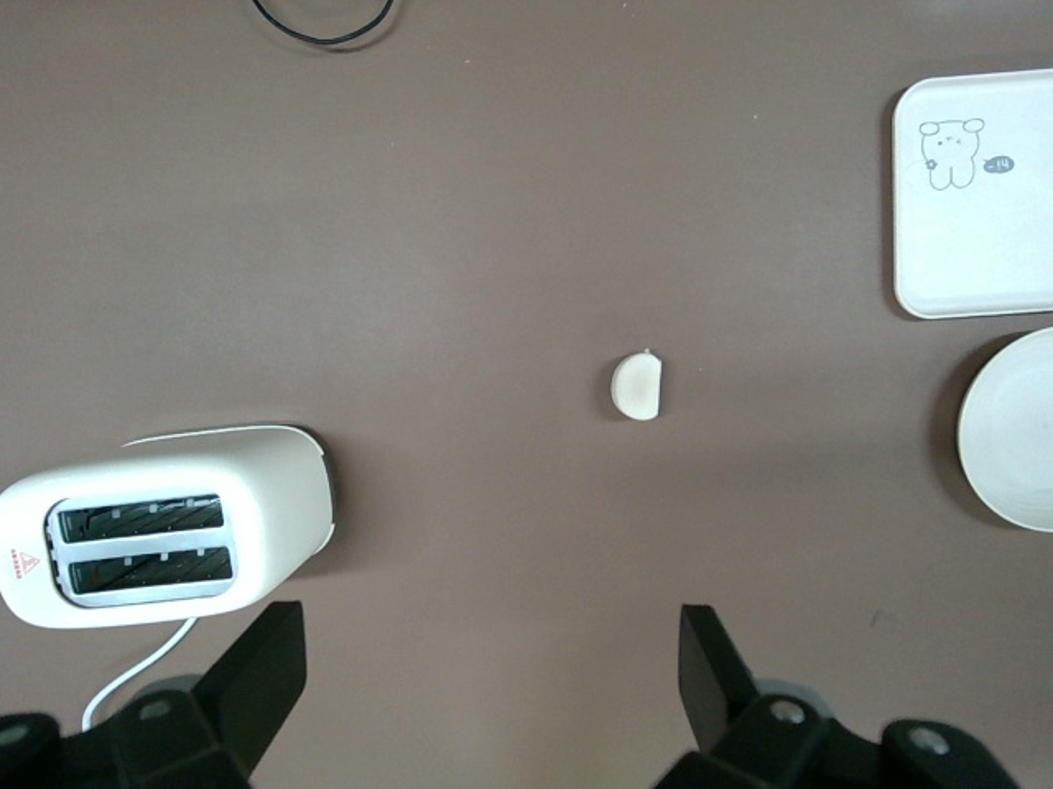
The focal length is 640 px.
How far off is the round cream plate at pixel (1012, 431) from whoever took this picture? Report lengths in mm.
616

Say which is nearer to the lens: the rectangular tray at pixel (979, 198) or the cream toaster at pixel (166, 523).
cream toaster

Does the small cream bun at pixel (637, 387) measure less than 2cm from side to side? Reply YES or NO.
NO

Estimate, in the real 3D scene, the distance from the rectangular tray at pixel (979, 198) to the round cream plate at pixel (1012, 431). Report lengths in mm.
227

